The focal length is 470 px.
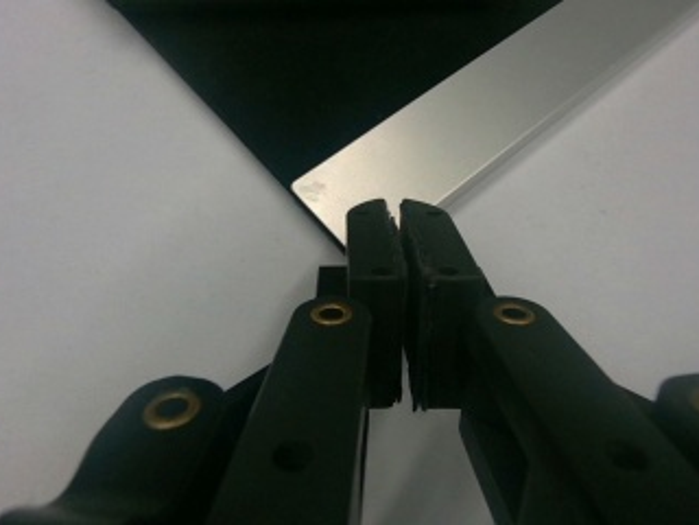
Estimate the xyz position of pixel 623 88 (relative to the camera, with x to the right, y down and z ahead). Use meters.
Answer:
(0.084, -0.053, 0.142)

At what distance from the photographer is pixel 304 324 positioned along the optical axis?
7.3cm

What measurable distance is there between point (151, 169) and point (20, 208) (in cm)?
3.5

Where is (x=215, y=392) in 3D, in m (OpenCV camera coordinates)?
(-0.018, 0.017, 0.063)

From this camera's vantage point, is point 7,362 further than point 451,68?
No

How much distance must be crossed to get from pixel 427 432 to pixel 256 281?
0.173 feet

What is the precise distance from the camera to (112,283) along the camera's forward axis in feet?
0.381

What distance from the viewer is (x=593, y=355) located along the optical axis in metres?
0.106

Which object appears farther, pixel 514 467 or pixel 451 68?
pixel 451 68

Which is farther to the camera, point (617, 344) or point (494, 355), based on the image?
point (617, 344)

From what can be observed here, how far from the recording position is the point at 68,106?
142mm

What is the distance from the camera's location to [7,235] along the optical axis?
12.3 centimetres

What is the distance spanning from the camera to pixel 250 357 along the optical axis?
108 millimetres

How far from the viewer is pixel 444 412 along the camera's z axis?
0.102 m

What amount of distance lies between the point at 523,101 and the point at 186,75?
0.102m

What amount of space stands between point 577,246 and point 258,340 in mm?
82

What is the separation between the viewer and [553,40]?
148 millimetres
